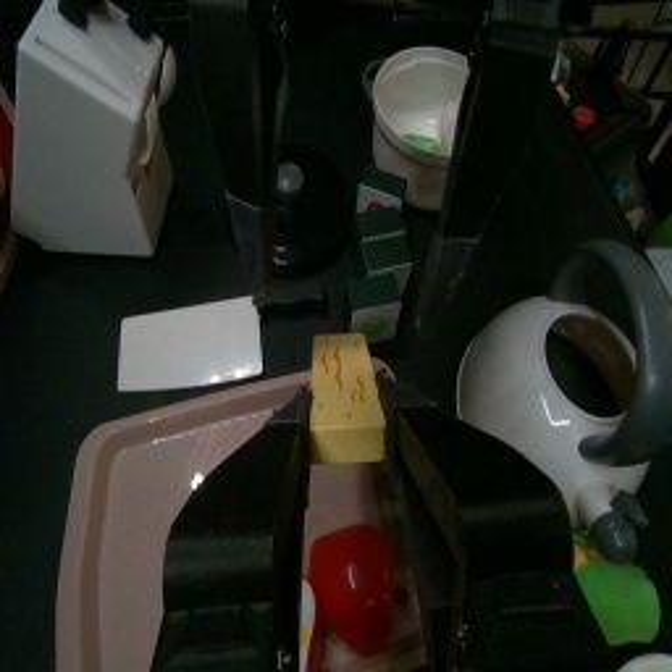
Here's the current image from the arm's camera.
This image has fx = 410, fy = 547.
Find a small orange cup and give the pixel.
I can't spot any small orange cup.
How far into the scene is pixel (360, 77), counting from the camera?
About 474 mm
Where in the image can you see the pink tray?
(164, 481)
